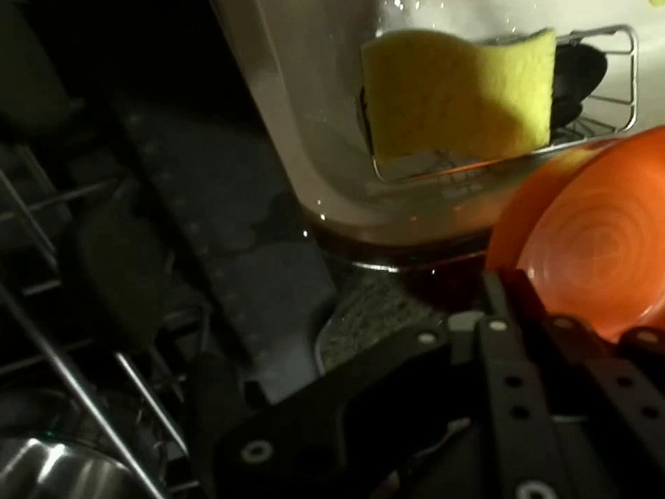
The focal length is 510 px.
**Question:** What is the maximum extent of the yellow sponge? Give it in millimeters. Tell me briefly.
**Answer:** close to 115mm

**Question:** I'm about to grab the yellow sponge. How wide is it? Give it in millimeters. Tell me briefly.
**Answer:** About 67mm.

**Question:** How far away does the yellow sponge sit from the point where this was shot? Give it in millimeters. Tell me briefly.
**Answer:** 301mm.

